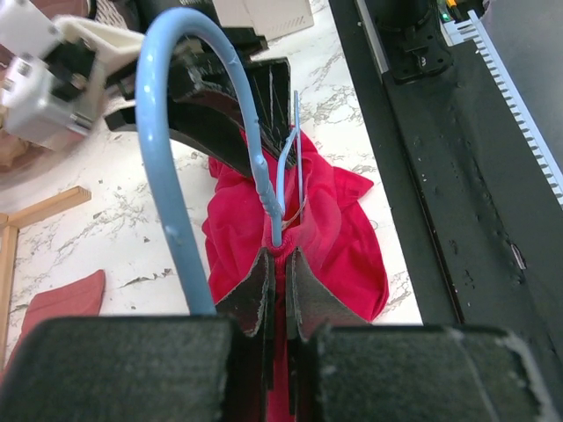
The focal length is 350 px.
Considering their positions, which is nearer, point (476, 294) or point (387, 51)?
point (476, 294)

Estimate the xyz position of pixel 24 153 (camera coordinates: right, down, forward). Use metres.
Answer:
(-0.414, -0.093, 0.538)

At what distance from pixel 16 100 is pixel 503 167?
1.277ft

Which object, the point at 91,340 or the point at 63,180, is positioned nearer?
the point at 91,340

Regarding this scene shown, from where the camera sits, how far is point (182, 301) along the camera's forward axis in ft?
1.30

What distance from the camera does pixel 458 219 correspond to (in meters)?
0.34

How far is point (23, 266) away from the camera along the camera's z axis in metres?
0.49

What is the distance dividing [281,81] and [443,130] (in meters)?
0.22

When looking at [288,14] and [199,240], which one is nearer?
[199,240]

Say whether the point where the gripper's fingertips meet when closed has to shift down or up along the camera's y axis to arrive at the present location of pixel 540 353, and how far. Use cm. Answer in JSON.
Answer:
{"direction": "down", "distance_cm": 9.9}

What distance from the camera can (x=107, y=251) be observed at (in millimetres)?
454

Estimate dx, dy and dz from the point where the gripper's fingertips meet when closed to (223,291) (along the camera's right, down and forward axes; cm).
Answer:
(-5.9, 5.7, 17.9)

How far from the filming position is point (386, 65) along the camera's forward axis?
0.43 m

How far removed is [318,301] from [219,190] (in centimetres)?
29.6

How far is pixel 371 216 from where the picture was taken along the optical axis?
1.213 feet

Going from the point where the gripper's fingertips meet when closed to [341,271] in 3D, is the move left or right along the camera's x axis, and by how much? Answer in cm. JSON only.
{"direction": "right", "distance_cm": 5.7}

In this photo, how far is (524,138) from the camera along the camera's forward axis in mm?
350

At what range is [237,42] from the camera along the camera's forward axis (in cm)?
21.7

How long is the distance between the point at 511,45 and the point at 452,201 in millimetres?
209

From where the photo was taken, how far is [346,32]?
0.48 metres

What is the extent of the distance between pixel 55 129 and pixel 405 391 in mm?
179

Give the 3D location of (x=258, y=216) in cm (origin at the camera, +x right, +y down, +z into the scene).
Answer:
(-2.8, 0.4, 34.5)

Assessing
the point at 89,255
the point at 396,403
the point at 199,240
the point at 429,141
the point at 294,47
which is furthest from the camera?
the point at 294,47

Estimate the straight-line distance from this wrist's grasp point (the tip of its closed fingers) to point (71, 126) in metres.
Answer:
0.11

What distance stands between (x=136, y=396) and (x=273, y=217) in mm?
107

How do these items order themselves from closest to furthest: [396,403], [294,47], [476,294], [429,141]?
[396,403] → [476,294] → [429,141] → [294,47]

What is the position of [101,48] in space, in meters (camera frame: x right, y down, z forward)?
(-0.088, -0.078, 0.162)
